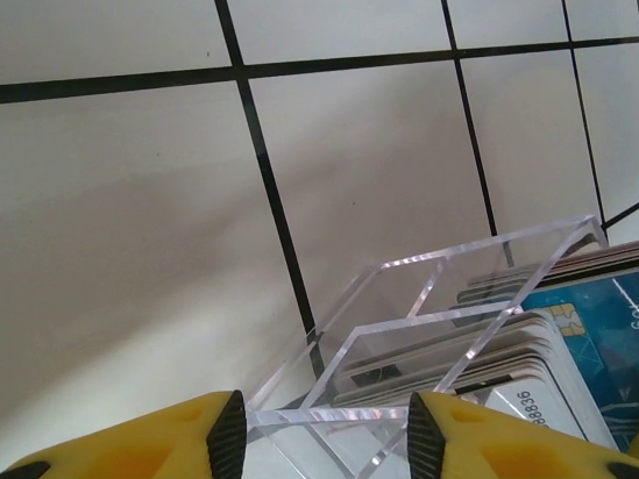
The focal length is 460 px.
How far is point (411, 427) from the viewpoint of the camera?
89 millimetres

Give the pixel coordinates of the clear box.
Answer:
(438, 313)

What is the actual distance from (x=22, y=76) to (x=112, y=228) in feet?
0.126

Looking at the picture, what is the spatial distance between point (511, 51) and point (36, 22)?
19.1cm

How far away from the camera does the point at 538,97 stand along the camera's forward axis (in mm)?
223

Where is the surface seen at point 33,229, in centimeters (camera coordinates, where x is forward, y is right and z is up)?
(10.2, -6.4, 0.2)

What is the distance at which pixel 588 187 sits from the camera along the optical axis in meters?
0.249

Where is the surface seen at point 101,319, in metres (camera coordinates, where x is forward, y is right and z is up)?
(0.109, -0.052, -0.019)

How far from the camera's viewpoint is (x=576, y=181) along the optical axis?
242 millimetres

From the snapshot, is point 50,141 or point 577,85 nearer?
point 50,141

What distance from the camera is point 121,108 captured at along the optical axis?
4.47 inches

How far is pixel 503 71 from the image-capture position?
0.207 meters

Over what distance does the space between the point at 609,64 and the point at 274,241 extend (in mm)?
250

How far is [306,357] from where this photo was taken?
0.141m

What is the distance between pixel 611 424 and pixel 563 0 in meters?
0.219

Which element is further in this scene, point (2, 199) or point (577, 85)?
point (577, 85)

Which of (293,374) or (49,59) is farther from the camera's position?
(293,374)

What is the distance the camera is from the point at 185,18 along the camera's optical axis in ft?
0.407

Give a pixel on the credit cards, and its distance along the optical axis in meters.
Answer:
(601, 324), 0.113 meters
